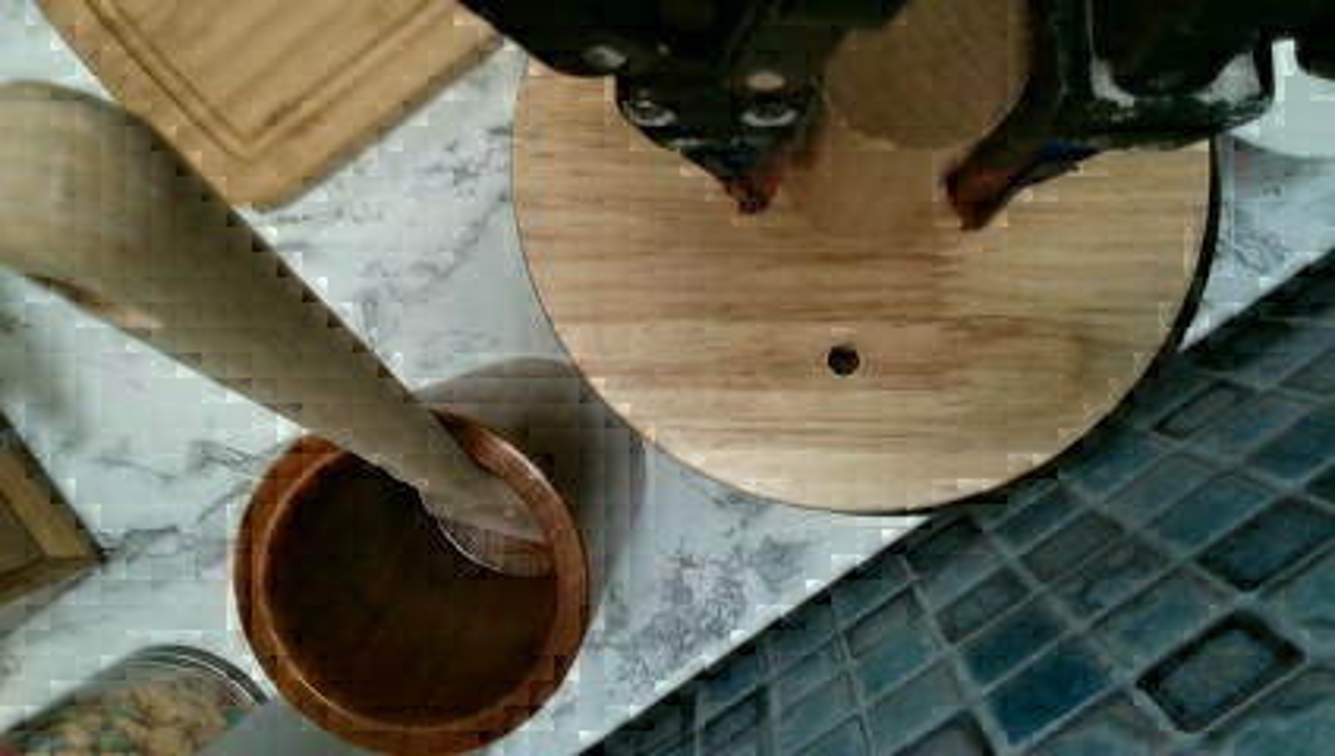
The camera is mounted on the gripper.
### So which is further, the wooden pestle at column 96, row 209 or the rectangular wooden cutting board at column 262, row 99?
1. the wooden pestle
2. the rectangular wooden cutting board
2.

